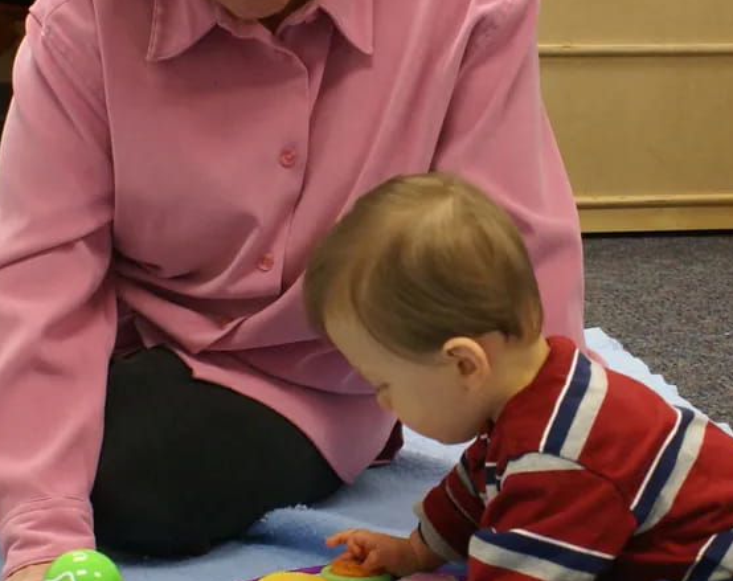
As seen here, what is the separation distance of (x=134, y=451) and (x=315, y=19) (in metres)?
0.38

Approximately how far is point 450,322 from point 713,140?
1.87 m

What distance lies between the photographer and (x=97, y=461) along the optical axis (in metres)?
1.28

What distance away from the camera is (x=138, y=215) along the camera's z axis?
1281 millimetres

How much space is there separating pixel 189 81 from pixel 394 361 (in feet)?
1.24

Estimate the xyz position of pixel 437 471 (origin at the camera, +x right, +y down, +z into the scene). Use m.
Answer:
(0.07, 0.18, 1.57)

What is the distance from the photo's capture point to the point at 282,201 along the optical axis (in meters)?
1.26

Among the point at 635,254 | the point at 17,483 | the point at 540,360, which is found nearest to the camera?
the point at 540,360

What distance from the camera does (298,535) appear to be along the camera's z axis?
1375 millimetres

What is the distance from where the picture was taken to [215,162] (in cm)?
125

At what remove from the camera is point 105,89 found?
49.3 inches

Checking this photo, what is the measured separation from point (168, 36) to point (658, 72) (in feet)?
5.17

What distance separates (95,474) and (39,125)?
0.94ft

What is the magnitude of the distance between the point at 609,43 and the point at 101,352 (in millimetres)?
1563

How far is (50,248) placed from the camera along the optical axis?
1265 millimetres

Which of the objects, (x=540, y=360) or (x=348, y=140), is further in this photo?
(x=348, y=140)

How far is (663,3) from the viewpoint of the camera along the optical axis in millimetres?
2644

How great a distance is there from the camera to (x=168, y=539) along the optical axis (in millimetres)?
1311

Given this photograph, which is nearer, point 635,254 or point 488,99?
point 488,99

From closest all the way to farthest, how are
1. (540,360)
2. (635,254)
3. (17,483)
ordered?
(540,360) → (17,483) → (635,254)

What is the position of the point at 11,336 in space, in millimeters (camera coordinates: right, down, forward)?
(-282, 37, 1241)

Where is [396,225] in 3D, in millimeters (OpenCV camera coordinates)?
(18, -39, 949)

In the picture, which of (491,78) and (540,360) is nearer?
(540,360)
